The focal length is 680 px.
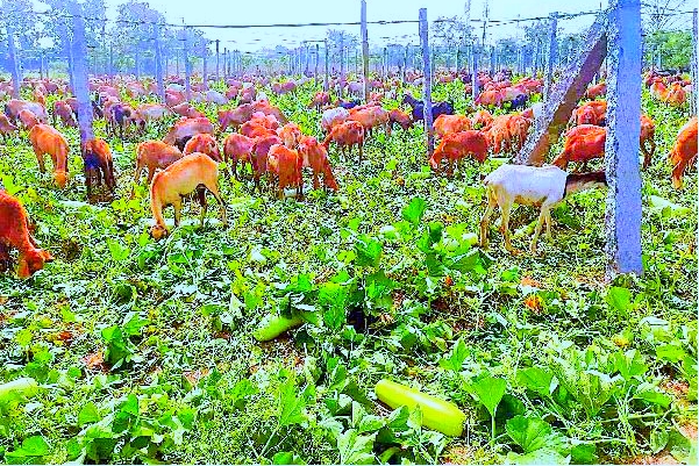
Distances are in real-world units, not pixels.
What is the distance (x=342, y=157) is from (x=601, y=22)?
7.37 meters

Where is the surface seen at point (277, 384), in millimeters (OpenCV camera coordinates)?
(-461, 966, 4328)

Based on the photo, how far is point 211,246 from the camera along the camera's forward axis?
296 inches

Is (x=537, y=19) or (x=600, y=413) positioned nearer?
(x=600, y=413)

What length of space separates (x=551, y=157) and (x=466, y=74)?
919 inches

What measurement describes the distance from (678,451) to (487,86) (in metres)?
23.3

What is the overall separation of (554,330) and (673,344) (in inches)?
34.4

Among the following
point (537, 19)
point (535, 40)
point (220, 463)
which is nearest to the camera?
point (220, 463)

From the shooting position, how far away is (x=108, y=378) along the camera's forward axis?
4566 mm

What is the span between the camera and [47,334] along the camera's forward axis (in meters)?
5.45

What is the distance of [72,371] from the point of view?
4.62 meters

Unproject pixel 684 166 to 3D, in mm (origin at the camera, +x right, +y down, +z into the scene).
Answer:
(4827, -955, 9766)

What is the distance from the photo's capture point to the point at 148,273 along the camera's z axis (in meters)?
6.82

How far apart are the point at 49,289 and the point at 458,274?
12.7 ft

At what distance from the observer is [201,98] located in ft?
84.7

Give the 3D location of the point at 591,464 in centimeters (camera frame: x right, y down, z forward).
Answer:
(125, 120, 351)

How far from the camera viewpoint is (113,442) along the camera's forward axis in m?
3.60

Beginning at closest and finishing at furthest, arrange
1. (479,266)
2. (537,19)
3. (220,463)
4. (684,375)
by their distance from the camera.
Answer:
(220,463)
(684,375)
(479,266)
(537,19)

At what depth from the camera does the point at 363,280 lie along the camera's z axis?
5.55 metres

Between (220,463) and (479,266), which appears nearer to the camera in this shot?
(220,463)

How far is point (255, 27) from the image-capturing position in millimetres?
13484

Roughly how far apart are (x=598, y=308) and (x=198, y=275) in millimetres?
3661
